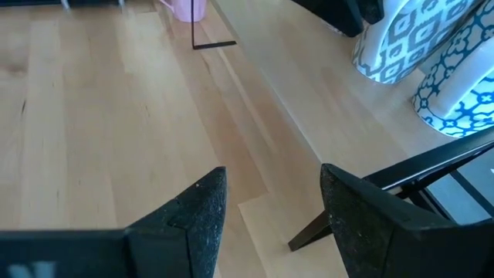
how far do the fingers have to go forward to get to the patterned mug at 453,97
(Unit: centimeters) Still 11.6 cm.
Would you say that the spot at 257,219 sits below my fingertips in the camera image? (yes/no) Yes.
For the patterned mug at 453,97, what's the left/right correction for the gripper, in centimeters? About 16.6 cm to the right, I think.
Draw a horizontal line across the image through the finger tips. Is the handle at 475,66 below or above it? The handle at 475,66 appears above the finger tips in the image.
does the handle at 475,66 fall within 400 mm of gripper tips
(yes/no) yes
